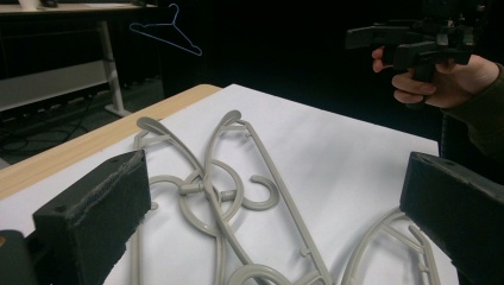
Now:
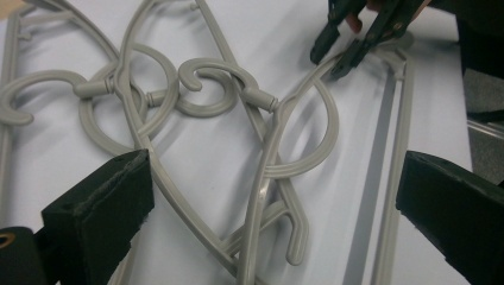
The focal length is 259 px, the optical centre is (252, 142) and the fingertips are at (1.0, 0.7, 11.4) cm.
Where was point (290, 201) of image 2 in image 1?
[321, 270]
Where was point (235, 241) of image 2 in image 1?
out of view
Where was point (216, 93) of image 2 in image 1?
[265, 193]
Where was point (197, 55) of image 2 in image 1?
[250, 166]
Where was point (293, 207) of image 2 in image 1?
[323, 274]
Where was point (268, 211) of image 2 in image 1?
[305, 278]
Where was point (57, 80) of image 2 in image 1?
[167, 181]
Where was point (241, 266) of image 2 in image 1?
out of view
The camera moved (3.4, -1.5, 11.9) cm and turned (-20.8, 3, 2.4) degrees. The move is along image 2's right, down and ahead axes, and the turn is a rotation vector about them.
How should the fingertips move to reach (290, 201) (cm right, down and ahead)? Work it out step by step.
Same point in image 1: (321, 270)
Lens distortion: small
Corrected for the turn = (321, 270) rotated by (20.8, -3, -2.4) degrees = (303, 164)
Disparity in y = 164 - 201 = -37 px
Pixels from centre = 164 - 142 = 22 px
Depth = (focal length · move down - pixels from centre · move ahead) / disparity = (259 · (-1.5) - 22 · 11.9) / (-37) = (-388.5 - 261.8) / (-37) = -650.3 / (-37) = 17.6 cm
Right of the camera = (x - centre x) · depth / focal length = (290 - 252) · 17.6 / 259 = 2.6 cm
Down from the camera = (y - centre y) · depth / focal length = (201 - 142) · 17.6 / 259 = 4.0 cm
From the fingertips = (right, down, depth) - fingertips = (2.6, 4.0, 17.6) - (1.0, 0.7, 11.4) = (1.6, 3.3, 6.2) cm
Would closing now pinch that exact spot? no
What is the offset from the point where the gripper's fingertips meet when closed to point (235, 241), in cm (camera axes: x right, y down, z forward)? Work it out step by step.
Same point in image 1: out of view, so can't triangulate
Depth by eye ≈ 15.5 cm
Right of the camera = (x - centre x) · depth / focal length = (235 - 252) · 15.5 / 259 = -1.0 cm
Down from the camera = (y - centre y) · depth / focal length = (241 - 142) · 15.5 / 259 = 5.9 cm
From the fingertips = (right, down, depth) - fingertips = (-1.0, 5.9, 15.5) - (1.0, 0.7, 11.4) = (-2.0, 5.2, 4.1) cm
Would closing now pinch that exact spot? no
